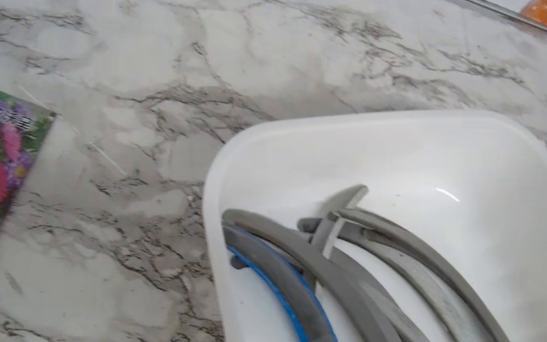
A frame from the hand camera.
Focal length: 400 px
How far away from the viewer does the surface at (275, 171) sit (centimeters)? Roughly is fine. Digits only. 27
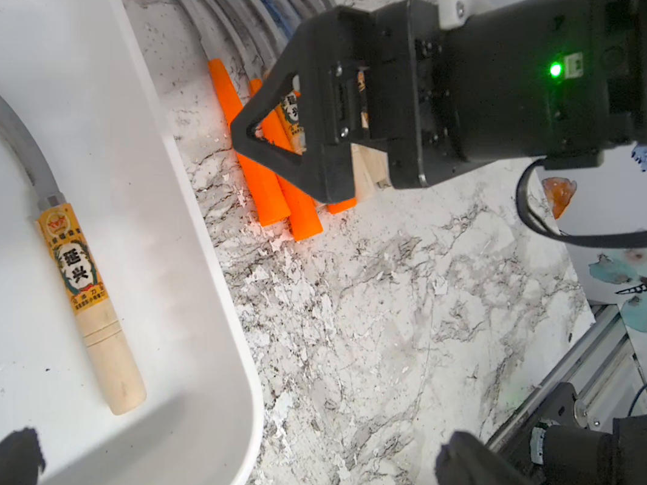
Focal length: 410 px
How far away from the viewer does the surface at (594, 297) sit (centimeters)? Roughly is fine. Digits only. 77
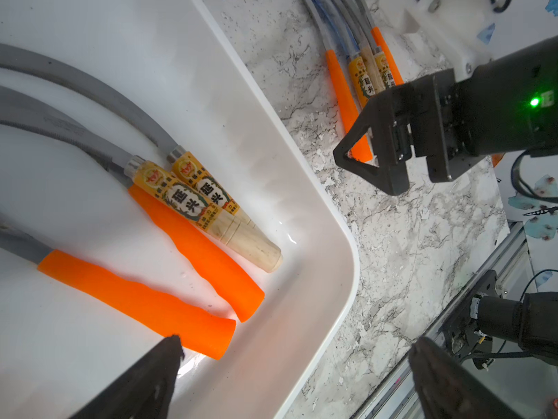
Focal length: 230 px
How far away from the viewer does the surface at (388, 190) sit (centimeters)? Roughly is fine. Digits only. 17
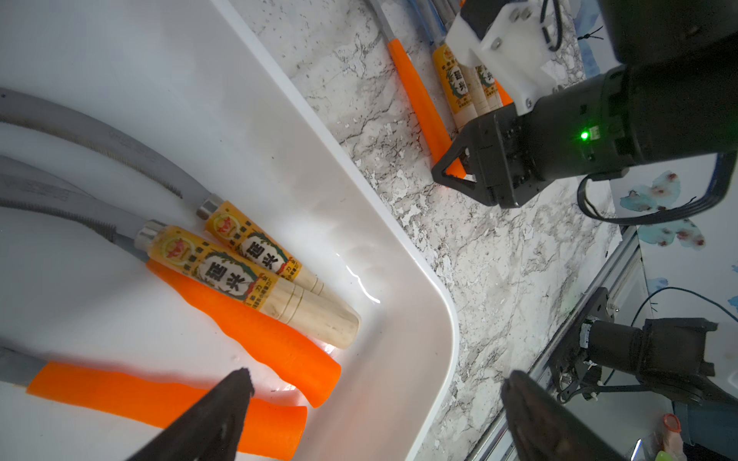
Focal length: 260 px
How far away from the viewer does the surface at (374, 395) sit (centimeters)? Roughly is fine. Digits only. 21
